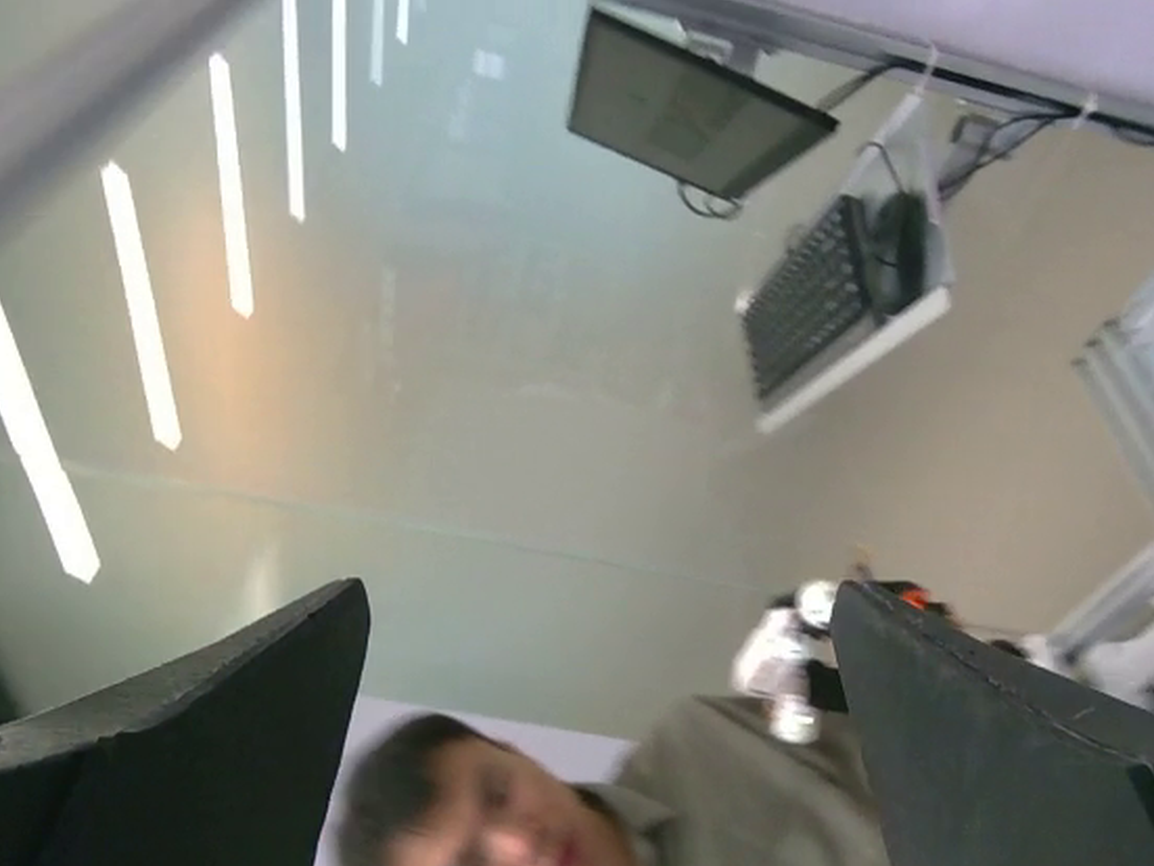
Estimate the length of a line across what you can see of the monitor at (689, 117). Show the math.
Physical size ≈ 18.9 cm
Endpoints: (577, 66), (790, 164)
Size in the image = √((790 − 577)² + (164 − 66)²) = 234 px
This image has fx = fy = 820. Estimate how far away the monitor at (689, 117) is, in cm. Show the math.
Distance from the camera = focal length × physical size / size in the image = 820 × 18.9 / 234 = 66.2 cm
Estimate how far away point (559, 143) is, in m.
1.172
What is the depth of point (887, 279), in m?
0.691
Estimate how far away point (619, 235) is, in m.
1.264
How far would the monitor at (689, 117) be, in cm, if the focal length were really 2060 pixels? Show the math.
Distance from the camera = focal length × physical size / size in the image = 2060 × 18.9 / 234 = 166.4 cm
